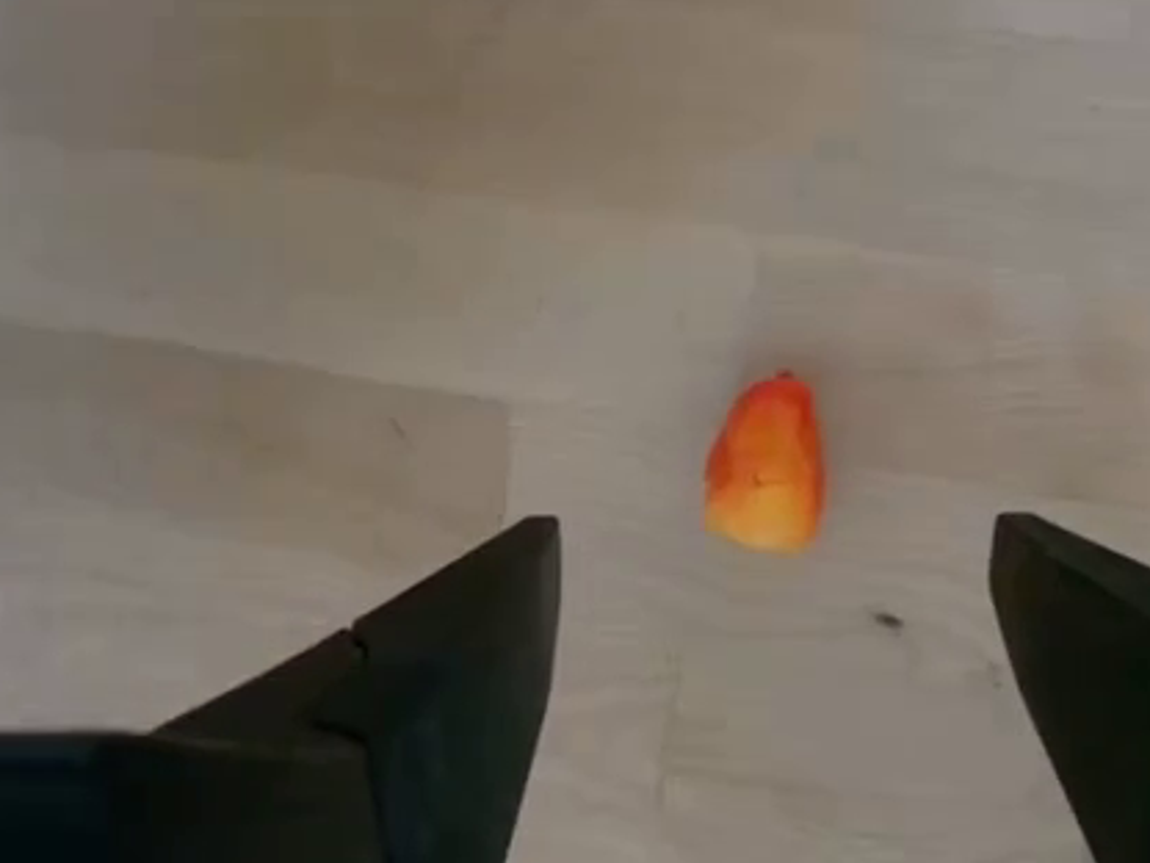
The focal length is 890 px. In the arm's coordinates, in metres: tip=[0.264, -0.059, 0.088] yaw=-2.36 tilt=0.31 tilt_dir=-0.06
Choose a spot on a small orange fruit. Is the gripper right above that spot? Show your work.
Small orange fruit: pixel (767, 466)
Going straight down, the gripper lands at: (815, 442)
Gap right in the image ≈ -0.009 m
Gap up in the image ≈ -0.004 m
Image right, in the arm's axes = (cos(yaw), sin(yaw)) = (cos(-2.36), sin(-2.36)) = (-0.710, -0.704)
Image up, in the arm's axes = (-sin(yaw), cos(yaw)) = (0.704, -0.710)
Move = gap right × image right + gap up × image up = -0.009 × (-0.710, -0.704) + (-0.004) × (0.704, -0.710) = (0.004, 0.009) m
Goal = tip + move = (0.264, -0.059) + (0.004, 0.009) = (0.268, -0.050) m
Length of the move = √(0.004² + 0.009²) = 0.010 m
Lined up (within 0.02 m)? 0.010 < 0.02, so yes
